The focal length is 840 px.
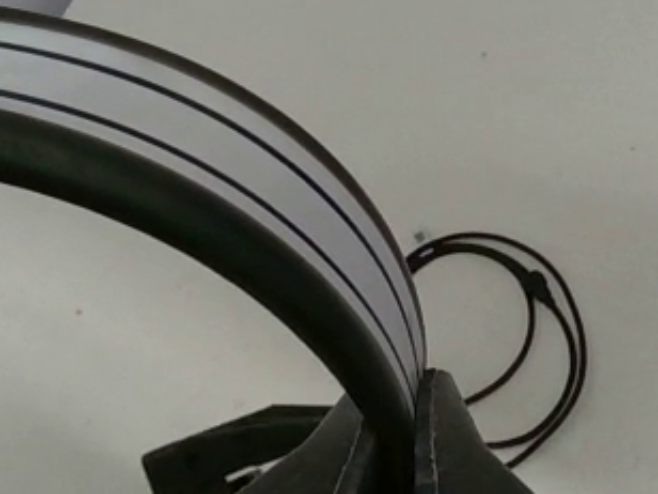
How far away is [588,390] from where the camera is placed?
1.685 feet

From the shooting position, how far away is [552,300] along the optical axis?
548 millimetres

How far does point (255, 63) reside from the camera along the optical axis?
2.569 ft

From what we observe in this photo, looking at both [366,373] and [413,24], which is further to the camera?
[413,24]

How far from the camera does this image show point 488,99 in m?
0.642

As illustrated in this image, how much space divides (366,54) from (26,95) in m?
0.645

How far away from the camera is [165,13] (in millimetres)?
873

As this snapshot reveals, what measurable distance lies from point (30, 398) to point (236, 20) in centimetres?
38.9

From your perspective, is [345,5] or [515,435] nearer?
[515,435]

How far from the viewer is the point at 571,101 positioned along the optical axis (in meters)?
0.605

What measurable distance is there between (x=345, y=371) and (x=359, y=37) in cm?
65.7

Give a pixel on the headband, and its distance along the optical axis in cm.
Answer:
[186,122], 10.4 cm

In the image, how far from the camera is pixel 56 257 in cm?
80.5

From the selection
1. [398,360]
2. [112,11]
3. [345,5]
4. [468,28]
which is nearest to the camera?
[398,360]

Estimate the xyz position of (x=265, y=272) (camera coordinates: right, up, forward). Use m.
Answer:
(-0.007, -0.003, 0.100)

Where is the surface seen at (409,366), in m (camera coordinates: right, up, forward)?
(0.012, -0.017, 0.120)

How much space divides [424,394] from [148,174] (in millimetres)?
53

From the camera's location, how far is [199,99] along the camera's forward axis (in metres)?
0.109
